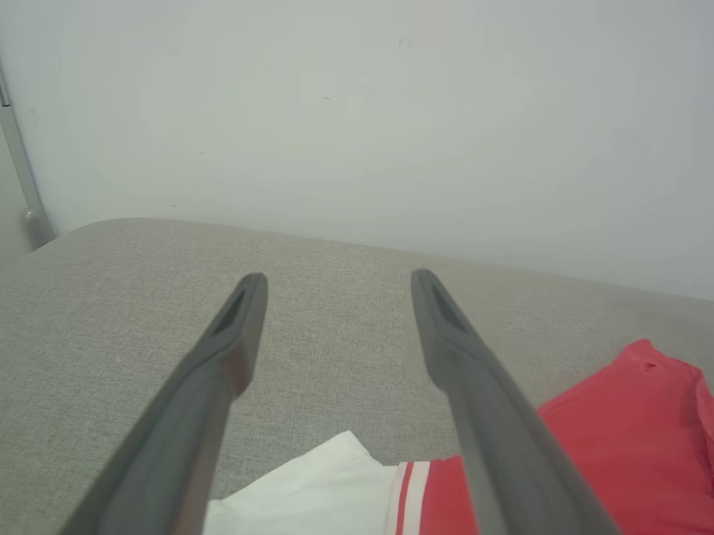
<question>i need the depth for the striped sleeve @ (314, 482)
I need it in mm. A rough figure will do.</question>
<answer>222 millimeters</answer>
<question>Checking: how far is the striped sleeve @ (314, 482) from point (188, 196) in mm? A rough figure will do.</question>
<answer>607 millimeters</answer>
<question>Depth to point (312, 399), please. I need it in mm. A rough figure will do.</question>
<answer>271 millimeters</answer>
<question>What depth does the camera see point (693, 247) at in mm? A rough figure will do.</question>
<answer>656 millimeters</answer>
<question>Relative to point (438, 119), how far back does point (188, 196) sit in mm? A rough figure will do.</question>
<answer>106 millimeters</answer>
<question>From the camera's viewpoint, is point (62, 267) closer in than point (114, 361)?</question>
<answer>no</answer>
